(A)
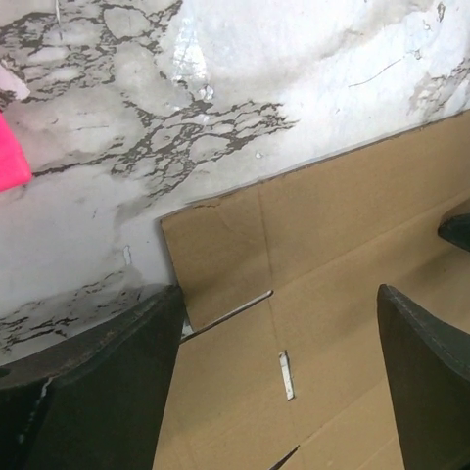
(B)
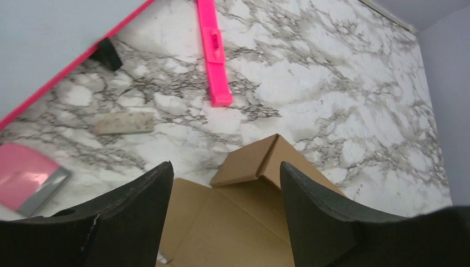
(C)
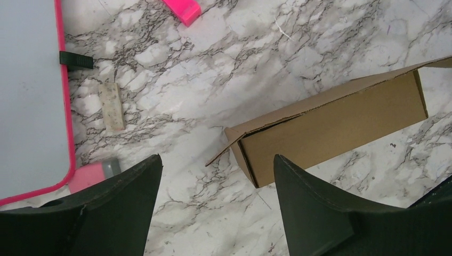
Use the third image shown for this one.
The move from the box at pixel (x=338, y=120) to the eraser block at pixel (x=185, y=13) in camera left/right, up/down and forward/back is 5.7 inches to the left, 4.8 inches up and 2.1 inches forward.
